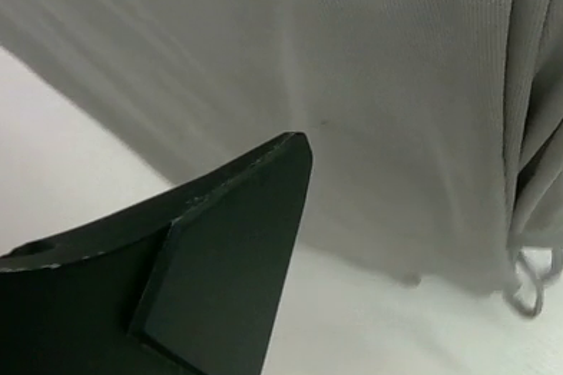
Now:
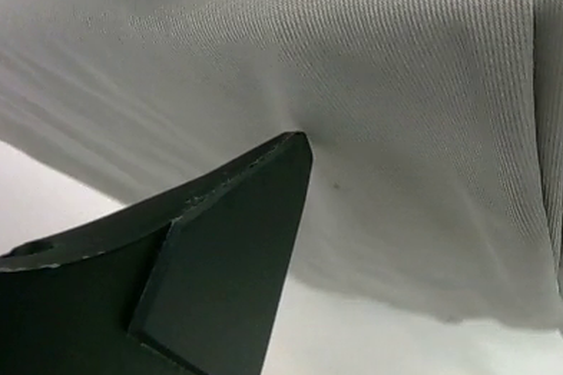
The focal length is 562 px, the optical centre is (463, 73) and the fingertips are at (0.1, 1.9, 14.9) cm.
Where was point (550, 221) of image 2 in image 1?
[507, 178]
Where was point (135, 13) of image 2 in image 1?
out of view
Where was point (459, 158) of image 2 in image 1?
[435, 106]
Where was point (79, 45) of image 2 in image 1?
out of view
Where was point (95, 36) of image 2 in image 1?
out of view
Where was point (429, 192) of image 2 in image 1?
[405, 138]
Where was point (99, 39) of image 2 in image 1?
out of view
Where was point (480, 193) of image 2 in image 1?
[449, 142]
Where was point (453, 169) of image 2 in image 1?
[429, 116]
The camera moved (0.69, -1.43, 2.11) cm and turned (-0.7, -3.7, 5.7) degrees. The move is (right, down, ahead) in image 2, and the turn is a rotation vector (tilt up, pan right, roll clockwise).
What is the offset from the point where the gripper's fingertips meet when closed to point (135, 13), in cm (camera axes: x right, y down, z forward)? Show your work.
Same point in image 1: out of view, so can't triangulate
Depth by eye ≈ 13.2 cm
Right of the camera = (x − centre x) × depth / focal length = (135 − 463) × 13.2 / 562 = -7.7 cm
Down from the camera = (y − centre y) × depth / focal length = (13 − 73) × 13.2 / 562 = -1.4 cm
Offset = (right, down, depth) − fingertips = (-7.7, -1.4, 13.2) − (0.1, 1.9, 14.9) = (-7.8, -3.3, -1.7) cm
Is that point where the fingertips would close? no
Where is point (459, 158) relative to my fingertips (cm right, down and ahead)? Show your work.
Same point in image 1: (435, 106)
Lens distortion: small
Corrected for the turn = (435, 106) rotated by (0.7, 3.7, -5.7) degrees = (474, 100)
Shift in y = 100 − 158 = -58 px
Pixels from centre = 100 − 73 = 27 px
Depth = (focal length × move down − pixels from centre × move ahead) / shift = (562 × (-1.43) − 27 × 2.11) / (-58) = (-803.66 − 56.97) / (-58) = -860.63 / (-58) = 14.8 cm
Right of the camera = (x − centre x) × depth / focal length = (459 − 463) × 14.8 / 562 = -0.1 cm
Down from the camera = (y − centre y) × depth / focal length = (158 − 73) × 14.8 / 562 = 2.2 cm
Offset = (right, down, depth) − fingertips = (-0.1, 2.2, 14.8) − (0.1, 1.9, 14.9) = (-0.2, 0.3, -0.1) cm
Is that point where the fingertips would close? yes
